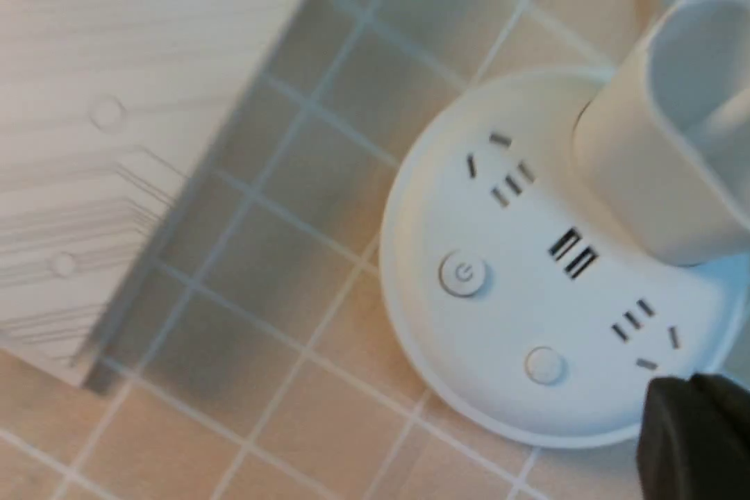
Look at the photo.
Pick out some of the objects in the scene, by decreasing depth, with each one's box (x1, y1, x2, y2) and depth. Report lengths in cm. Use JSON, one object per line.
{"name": "white robot vacuum", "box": [381, 69, 749, 448], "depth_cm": 21.5}
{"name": "white panel", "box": [0, 0, 300, 383], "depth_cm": 19.4}

